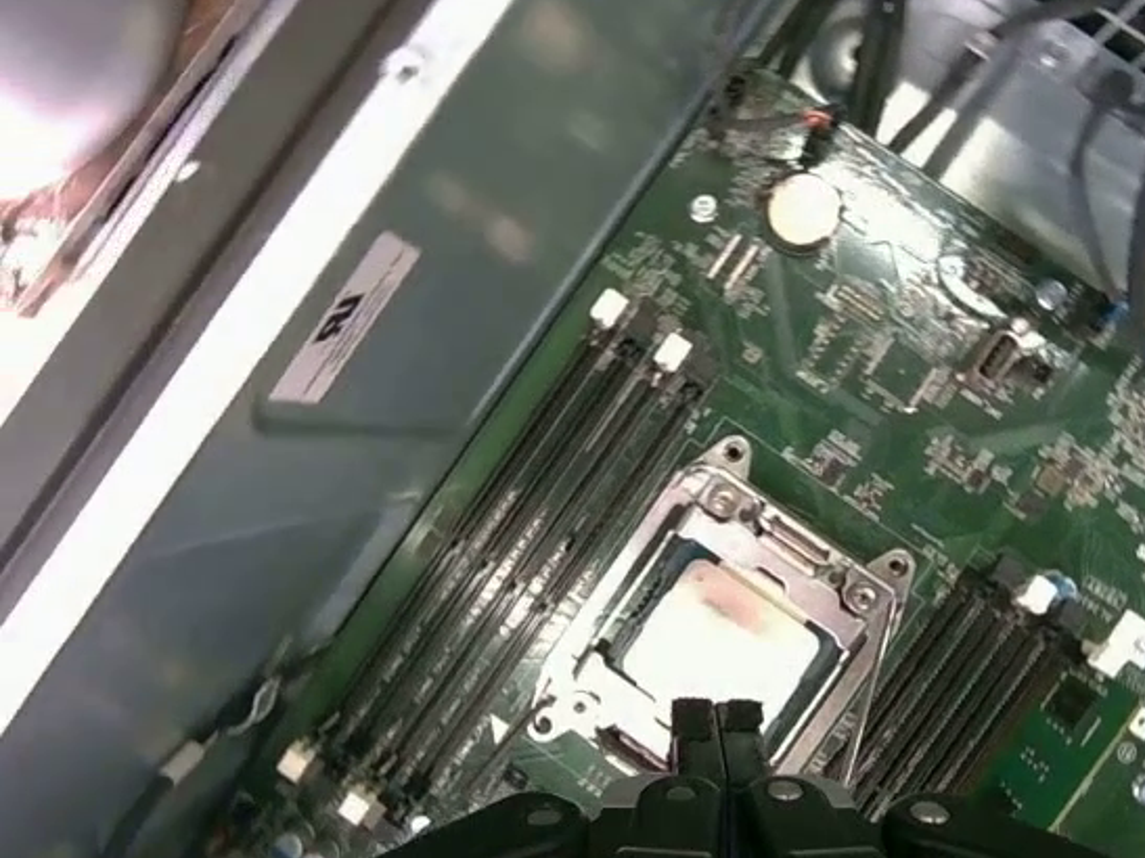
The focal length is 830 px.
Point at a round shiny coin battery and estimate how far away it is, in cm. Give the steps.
Pixel: (802, 214)
Edges: (770, 227), (838, 193)
Span in pixels = sqrt((838 - 770)**2 + (227 - 193)**2) = 76 px
Physical span ~ 2.1 cm
Distance from the camera = focal length * physical span / span in pixels = 830 * 2.1 / 76 = 22.9 cm
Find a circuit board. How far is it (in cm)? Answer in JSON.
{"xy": [945, 432], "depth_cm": 23.3}
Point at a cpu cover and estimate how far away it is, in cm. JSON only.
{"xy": [848, 610], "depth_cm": 22.7}
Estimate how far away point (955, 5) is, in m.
0.253
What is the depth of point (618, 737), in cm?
23.0
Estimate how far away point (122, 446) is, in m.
0.088
